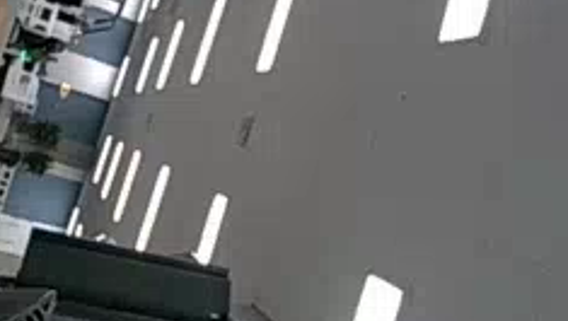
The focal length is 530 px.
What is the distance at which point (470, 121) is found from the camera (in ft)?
7.523

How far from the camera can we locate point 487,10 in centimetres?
238.1

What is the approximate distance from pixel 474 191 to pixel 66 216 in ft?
38.393

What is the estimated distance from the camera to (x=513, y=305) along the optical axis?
1.864m

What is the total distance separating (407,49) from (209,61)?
395.1cm

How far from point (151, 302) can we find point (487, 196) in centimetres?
132.9

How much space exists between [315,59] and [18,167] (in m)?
10.063

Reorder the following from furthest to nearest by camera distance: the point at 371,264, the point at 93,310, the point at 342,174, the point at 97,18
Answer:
the point at 97,18 > the point at 342,174 > the point at 371,264 > the point at 93,310

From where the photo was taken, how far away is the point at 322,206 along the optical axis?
3135mm

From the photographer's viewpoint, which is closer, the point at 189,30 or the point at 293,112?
the point at 293,112

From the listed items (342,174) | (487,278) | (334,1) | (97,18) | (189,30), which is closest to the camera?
(487,278)

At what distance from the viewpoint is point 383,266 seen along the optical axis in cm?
251.7

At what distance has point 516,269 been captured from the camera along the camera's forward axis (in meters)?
1.891

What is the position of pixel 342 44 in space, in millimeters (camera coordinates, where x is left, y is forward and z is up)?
(-381, 3499, 779)

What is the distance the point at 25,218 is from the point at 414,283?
11.572 m

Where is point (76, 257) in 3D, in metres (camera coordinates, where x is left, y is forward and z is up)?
(0.680, 1.677, -0.315)

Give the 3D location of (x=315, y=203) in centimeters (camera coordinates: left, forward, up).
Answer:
(-18.3, 321.3, -26.1)

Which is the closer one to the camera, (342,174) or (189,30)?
(342,174)

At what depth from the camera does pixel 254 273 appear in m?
3.654

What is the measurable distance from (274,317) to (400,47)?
5.807 ft

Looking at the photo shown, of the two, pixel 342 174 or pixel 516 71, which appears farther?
pixel 342 174

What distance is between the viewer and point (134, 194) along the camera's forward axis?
26.186ft

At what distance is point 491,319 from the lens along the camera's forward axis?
192.5 centimetres
